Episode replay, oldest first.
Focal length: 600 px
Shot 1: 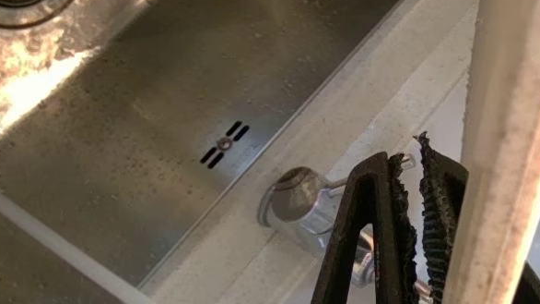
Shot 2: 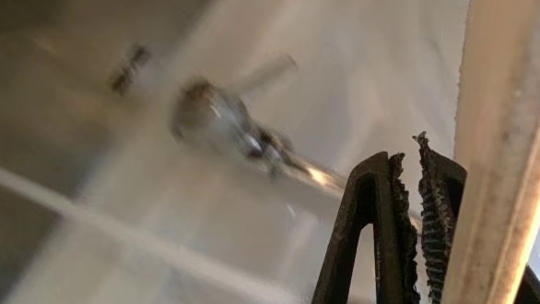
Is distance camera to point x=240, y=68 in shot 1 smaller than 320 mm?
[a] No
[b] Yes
[a]
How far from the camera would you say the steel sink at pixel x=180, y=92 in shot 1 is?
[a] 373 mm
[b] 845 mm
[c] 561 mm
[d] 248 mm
[c]
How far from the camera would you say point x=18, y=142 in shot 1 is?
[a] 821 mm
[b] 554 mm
[b]
